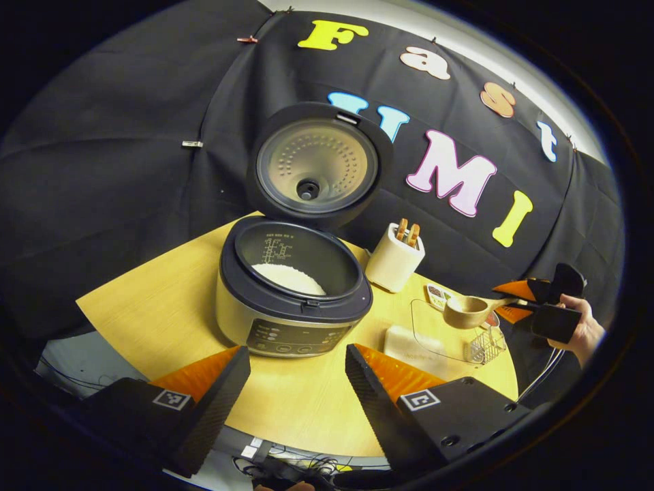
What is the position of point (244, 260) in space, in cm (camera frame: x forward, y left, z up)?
(25.3, 10.1, -2.1)

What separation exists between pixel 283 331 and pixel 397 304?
42.9cm

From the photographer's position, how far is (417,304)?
0.60 m

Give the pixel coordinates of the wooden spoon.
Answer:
(467, 311)

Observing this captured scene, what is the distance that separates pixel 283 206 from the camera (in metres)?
0.39

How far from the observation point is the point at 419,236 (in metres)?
0.83

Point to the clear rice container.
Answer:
[431,334]

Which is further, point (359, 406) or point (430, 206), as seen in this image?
point (430, 206)

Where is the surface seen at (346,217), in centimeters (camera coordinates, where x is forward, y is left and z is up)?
(41.5, -3.8, 6.2)

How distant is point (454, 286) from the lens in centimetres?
87.1

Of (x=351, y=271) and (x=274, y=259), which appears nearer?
(x=351, y=271)

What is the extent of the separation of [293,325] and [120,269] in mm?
820

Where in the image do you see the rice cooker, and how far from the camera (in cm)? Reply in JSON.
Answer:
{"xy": [291, 301], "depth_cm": 23.5}

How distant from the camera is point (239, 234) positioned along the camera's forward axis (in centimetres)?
29.6

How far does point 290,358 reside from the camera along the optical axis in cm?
30.5

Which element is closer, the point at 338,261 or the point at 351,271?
the point at 351,271

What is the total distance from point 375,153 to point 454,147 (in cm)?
63.4

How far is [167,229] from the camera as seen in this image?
0.77 metres

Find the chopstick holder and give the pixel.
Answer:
(486,346)

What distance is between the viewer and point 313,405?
0.768 feet

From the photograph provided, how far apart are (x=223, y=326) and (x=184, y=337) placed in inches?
3.37
